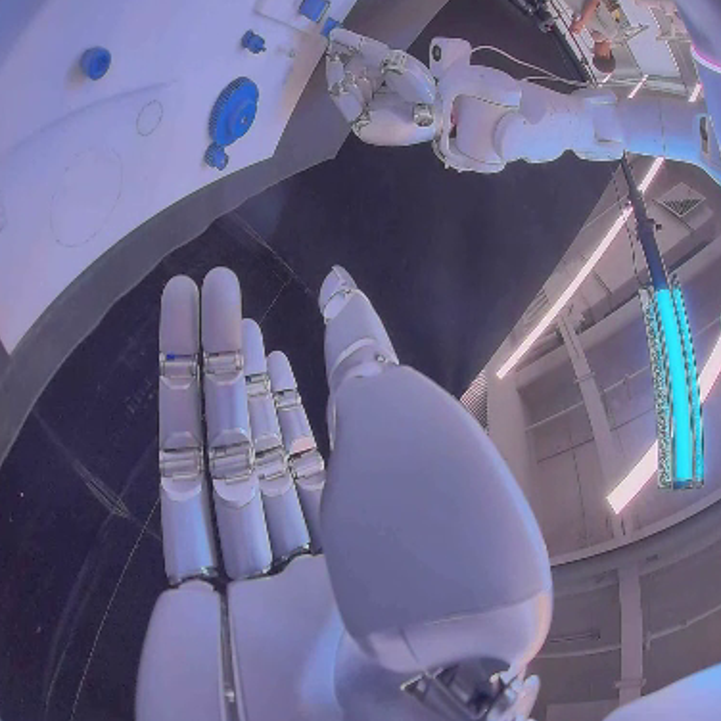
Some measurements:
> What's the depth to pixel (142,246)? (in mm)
It's about 205 millimeters away.
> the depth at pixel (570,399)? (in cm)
Close to 228.1 centimeters.
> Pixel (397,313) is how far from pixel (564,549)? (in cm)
Around 242.5 centimeters, point to point.
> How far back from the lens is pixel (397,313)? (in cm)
Close to 115.0 centimeters.
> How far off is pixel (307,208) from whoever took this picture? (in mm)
It's 896 millimeters away.
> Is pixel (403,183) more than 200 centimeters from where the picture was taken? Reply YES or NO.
NO.
